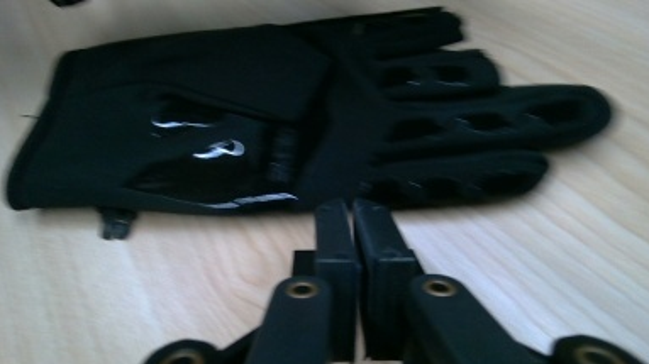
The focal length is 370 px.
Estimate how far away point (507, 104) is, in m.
0.13
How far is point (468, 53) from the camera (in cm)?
14.3
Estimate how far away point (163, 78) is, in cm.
15.0
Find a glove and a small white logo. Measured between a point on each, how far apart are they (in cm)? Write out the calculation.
Glove: at (261, 117), depth ≈ 13.8 cm
Small white logo: at (229, 148), depth ≈ 13.5 cm
Gap across the image ≈ 1.6 cm
Depth gap = 13.8 - 13.5 = 0.3 cm
Straight-line distance = √(gap across the image² + depth gap²) = √(1.6² + 0.3²) = 1.6 cm
